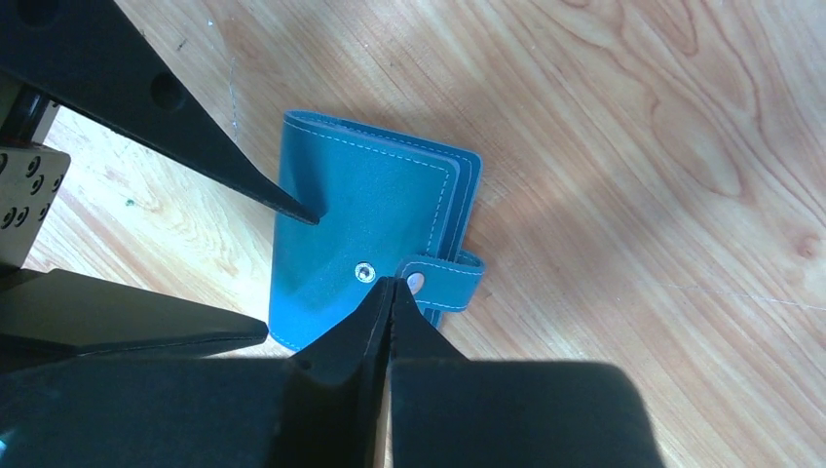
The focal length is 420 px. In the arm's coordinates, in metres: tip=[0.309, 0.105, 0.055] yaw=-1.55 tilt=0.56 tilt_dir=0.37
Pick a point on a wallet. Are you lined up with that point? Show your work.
Wallet: at (386, 182)
Where the gripper would land: (400, 272)
Gap right in the picture ≈ -0.005 m
Gap up in the picture ≈ 0.035 m
Picture right, in the arm's axes = (cos(yaw), sin(yaw)) = (cos(-1.55), sin(-1.55)) = (0.021, -1.000)
Picture up, in the arm's axes = (-sin(yaw), cos(yaw)) = (1.000, 0.021)
Move = gap right * picture right + gap up * picture up = -0.005 * (0.021, -1.000) + 0.035 * (1.000, 0.021) = (0.035, 0.006) m
New position = tip + move = (0.309, 0.105) + (0.035, 0.006) = (0.344, 0.111) m
Length of the move = sqrt(0.035^2 + 0.006^2) = 0.036 m
Lined up (within 0.02 m)? 0.036 >= 0.02, so no
